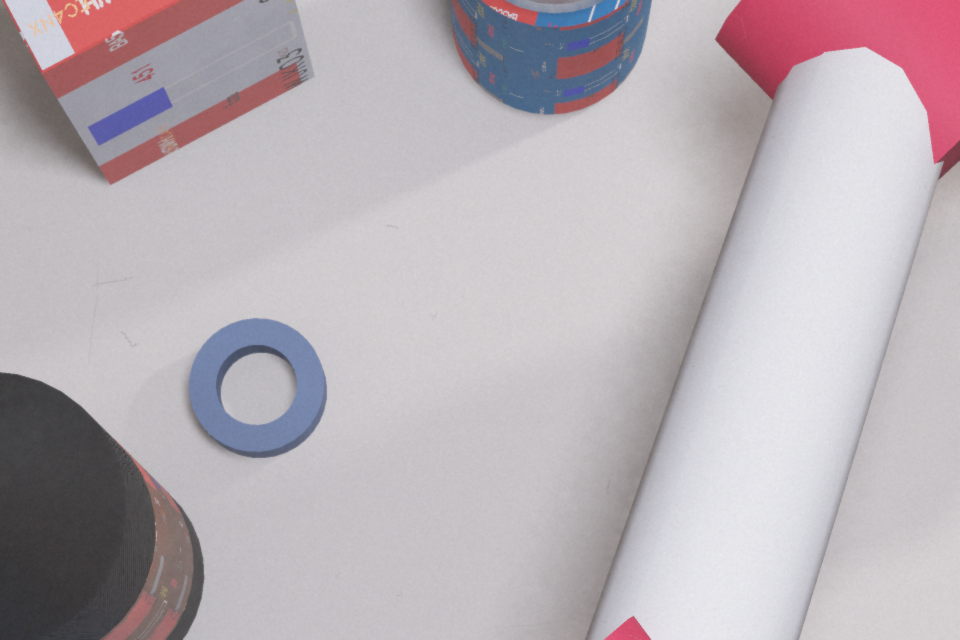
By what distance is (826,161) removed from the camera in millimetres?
863

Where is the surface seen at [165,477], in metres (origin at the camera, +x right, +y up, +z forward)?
(-0.125, -0.063, 1.111)

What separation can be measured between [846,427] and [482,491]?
0.991 ft

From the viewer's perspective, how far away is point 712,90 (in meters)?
1.138

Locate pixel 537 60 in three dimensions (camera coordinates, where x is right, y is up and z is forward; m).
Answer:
(0.022, 0.098, 1.053)

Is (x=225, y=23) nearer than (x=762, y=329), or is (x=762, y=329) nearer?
(x=762, y=329)

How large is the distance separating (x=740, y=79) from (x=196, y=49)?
238 millimetres

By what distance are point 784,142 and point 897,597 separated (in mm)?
286

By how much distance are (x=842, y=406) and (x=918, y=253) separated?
12.17 inches

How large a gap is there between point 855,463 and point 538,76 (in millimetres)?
200

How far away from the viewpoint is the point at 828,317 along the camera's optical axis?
32.86 inches

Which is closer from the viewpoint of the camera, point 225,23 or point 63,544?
point 63,544

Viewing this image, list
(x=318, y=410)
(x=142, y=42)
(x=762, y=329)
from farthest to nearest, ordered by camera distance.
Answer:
(x=318, y=410), (x=142, y=42), (x=762, y=329)

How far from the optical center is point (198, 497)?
1109mm

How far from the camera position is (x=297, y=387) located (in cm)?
109.8

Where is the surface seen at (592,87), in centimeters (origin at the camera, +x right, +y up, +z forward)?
(4.5, 9.2, 110.3)

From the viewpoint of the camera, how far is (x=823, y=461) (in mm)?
817

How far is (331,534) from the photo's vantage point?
1.106 m

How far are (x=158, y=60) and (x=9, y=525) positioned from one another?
246 millimetres

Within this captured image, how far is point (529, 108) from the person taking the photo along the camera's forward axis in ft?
3.688

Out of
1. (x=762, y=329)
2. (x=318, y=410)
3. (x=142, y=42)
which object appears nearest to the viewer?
(x=762, y=329)

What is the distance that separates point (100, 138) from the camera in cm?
106.7
